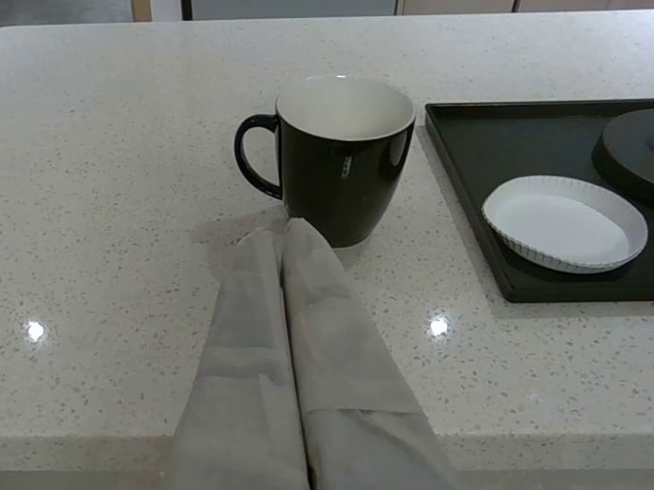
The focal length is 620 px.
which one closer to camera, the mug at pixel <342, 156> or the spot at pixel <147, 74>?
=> mug at pixel <342, 156>
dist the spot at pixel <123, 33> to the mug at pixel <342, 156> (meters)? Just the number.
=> 0.488
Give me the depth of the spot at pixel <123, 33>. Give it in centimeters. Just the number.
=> 75.3
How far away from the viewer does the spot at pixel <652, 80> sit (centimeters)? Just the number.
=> 70.2
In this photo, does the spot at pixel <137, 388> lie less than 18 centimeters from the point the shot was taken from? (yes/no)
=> No.
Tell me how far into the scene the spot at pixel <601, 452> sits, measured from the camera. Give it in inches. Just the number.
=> 14.3
